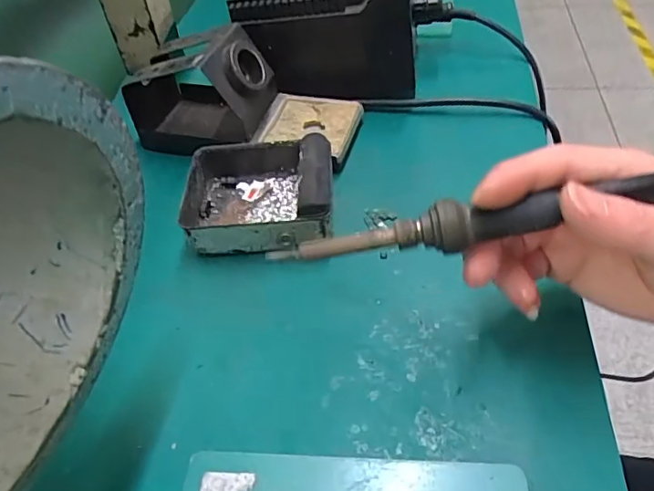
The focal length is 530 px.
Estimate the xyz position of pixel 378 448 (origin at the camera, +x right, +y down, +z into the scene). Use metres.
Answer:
(0.023, 0.092, 0.240)

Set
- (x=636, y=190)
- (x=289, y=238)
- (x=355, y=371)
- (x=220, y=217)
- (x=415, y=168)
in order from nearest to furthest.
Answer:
(x=636, y=190), (x=355, y=371), (x=289, y=238), (x=220, y=217), (x=415, y=168)

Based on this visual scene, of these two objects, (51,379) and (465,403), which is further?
(465,403)

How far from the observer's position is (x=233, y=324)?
0.294m

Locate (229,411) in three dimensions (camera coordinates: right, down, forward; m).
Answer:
(-0.047, 0.080, 0.256)

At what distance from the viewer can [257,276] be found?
317 mm

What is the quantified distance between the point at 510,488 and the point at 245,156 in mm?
254

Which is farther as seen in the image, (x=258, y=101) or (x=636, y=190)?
(x=258, y=101)

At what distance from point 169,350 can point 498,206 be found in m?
0.185

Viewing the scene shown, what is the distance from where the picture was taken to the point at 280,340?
0.932 ft

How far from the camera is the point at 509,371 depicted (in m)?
0.262

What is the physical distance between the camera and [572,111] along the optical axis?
5.518 ft

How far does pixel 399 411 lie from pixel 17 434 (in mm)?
164

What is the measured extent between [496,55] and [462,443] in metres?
0.341

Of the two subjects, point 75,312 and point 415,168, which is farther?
point 415,168

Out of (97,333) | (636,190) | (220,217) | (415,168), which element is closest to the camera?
(636,190)

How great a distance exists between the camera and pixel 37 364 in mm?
221

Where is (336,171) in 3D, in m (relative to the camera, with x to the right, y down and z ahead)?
(0.006, -0.053, 0.375)

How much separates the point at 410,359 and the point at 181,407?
11.7 centimetres

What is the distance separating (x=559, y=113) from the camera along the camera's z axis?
1677 mm

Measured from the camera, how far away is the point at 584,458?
23.5 cm

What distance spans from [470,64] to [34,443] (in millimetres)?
415

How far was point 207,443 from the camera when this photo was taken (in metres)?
0.245
